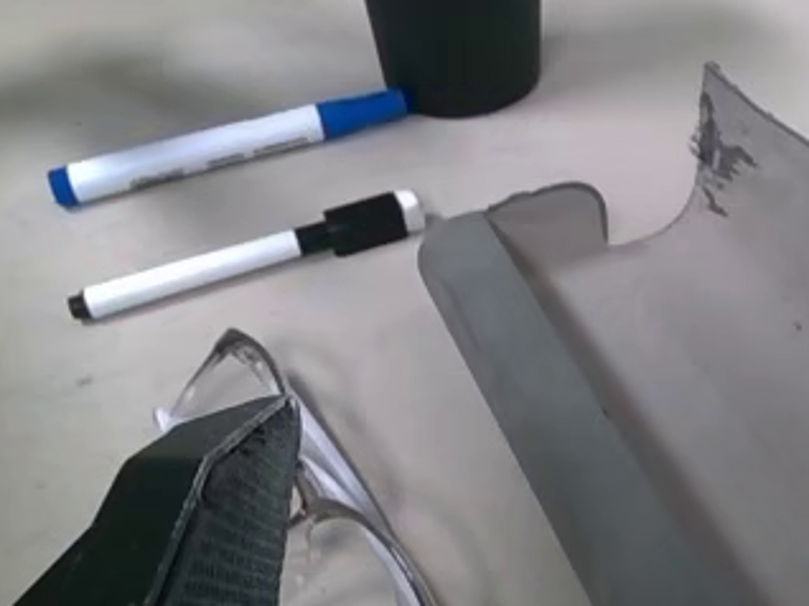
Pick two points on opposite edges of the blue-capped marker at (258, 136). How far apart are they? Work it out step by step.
True size ≈ 12.7 cm
Endpoints: (51, 191), (403, 98)
Size in pixels = √((403 − 51)² + (191 − 98)²) = 364 px
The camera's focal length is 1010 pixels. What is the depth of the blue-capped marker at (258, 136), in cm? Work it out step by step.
Depth = focal length × true size / size in pixels = 1010 × 12.7 / 364 = 35.2 cm
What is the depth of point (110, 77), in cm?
41.6
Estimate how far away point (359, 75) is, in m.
0.400
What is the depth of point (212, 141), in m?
0.348
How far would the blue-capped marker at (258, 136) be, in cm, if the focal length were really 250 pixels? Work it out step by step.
Depth = focal length × true size / size in pixels = 250 × 12.7 / 364 = 8.7 cm
